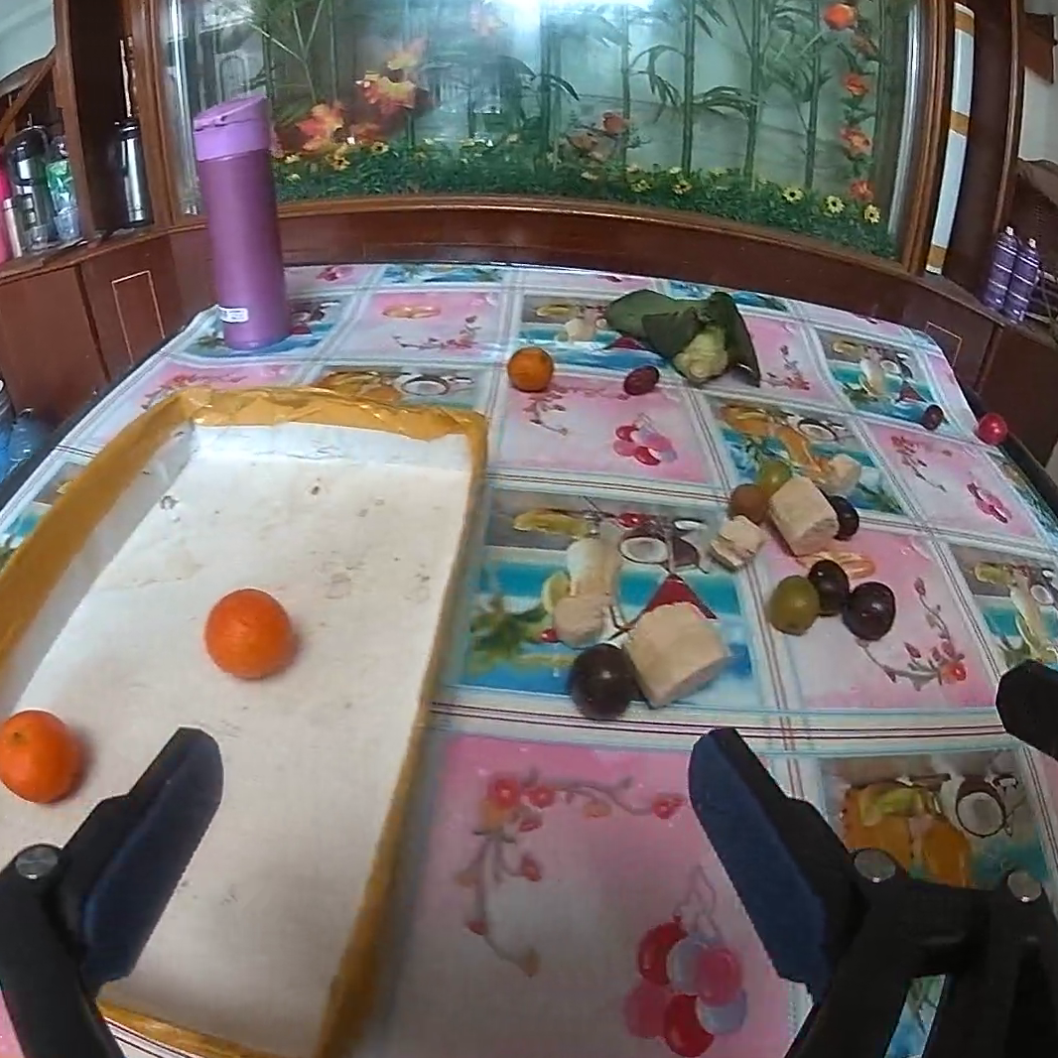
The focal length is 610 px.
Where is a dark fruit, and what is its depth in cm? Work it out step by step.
Position in the image: (602, 687)
Edge pixels: (602, 644), (602, 719)
Apparent span = 719 − 644 = 75 px
True span ≈ 2.7 cm
Distance from the camera = focal length × true span ÷ apparent span = 610 × 2.7 ÷ 75 = 22.0 cm
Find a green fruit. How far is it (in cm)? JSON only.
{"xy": [796, 606], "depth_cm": 23.7}
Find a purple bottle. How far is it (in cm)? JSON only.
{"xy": [233, 132], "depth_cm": 36.1}
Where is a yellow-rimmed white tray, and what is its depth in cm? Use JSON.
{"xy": [332, 503], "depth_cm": 31.3}
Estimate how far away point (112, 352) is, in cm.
130.8
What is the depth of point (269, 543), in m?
0.292
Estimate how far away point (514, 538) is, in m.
0.295
